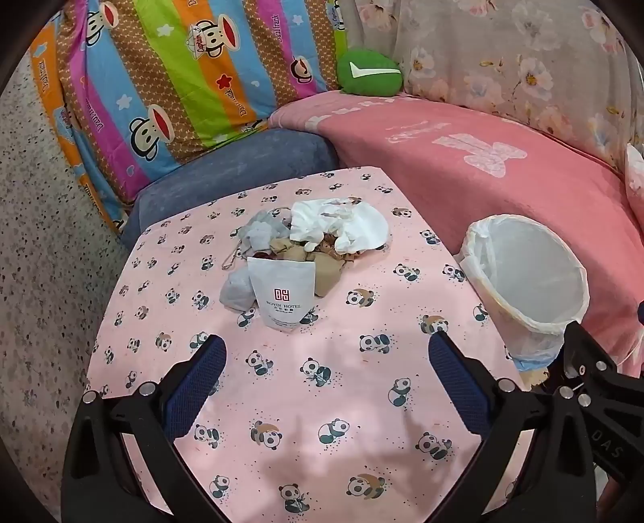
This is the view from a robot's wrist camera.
If the white bag at (531,284) were pushed a little toward the left edge of the frame, would it get farther from the centre?
A: no B: yes
=> A: no
Is a leftward sweep from the image centre the one that risks meeting the white bag at (531,284)?
A: yes B: no
=> B: no
